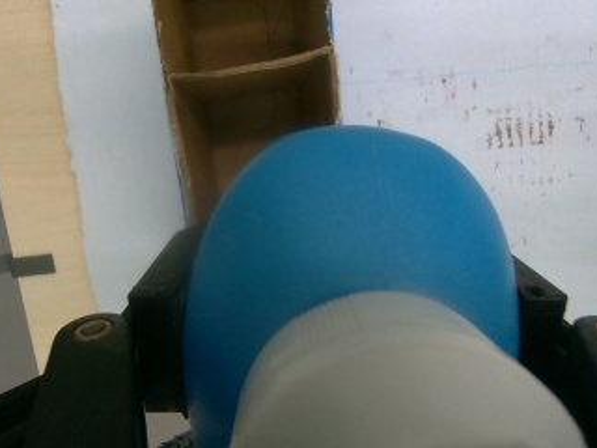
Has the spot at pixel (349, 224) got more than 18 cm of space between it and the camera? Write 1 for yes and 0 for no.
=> 0
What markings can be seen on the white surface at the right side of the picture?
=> It has reddish-brown smudges and a row of short dark streaks.
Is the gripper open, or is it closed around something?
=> The gripper is closed around a rounded blue object.
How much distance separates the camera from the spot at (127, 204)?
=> 40.9 cm
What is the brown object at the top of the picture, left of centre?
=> An open cardboard box with a divider
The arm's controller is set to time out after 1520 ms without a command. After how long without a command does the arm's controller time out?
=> 1520 ms
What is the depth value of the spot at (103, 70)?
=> 38.8 cm
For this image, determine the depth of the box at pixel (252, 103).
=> 39.5 cm
